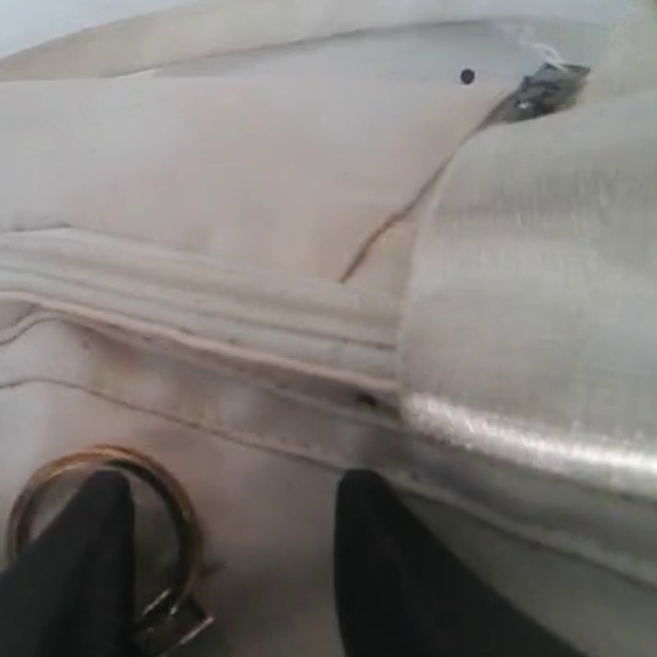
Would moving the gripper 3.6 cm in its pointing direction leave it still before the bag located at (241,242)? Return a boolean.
False
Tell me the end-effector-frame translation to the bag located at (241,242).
Right: 0.2 cm; up: 3.7 cm; forward: 2.5 cm
